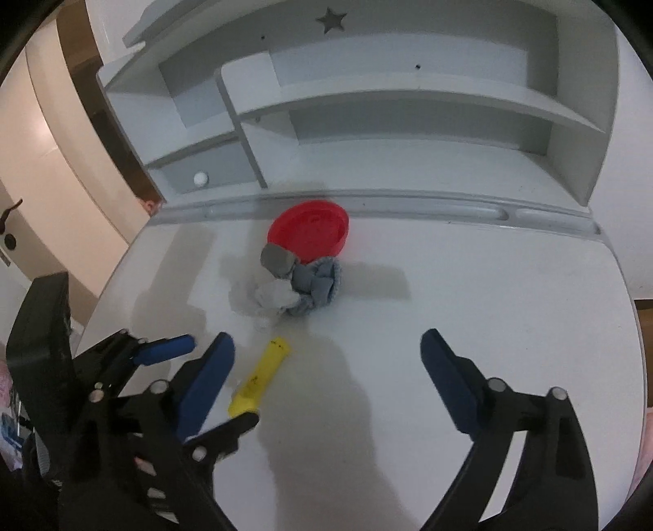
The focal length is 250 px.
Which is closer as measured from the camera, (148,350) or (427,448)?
(427,448)

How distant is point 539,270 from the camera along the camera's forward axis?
7.25 inches

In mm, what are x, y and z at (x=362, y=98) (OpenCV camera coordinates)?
(36, -182, 223)

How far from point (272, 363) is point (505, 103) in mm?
343

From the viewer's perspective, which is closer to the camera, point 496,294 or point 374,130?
point 496,294

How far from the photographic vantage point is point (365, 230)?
0.264 m

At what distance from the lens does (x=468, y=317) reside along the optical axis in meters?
0.180

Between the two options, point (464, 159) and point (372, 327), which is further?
point (464, 159)

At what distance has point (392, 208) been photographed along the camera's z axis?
0.904 ft

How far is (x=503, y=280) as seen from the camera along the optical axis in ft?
0.626

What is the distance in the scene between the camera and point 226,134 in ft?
0.962

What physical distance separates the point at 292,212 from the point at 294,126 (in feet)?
0.793

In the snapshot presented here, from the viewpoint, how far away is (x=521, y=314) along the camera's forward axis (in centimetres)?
16.6

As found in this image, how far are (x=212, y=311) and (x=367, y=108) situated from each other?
0.381 metres

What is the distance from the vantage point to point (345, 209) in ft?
0.951

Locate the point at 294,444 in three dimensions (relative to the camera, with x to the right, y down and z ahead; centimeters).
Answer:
(-2.5, 13.0, 14.9)

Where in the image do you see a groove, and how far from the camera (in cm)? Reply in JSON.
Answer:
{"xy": [408, 208], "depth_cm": 27.1}

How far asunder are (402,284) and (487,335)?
0.088 m
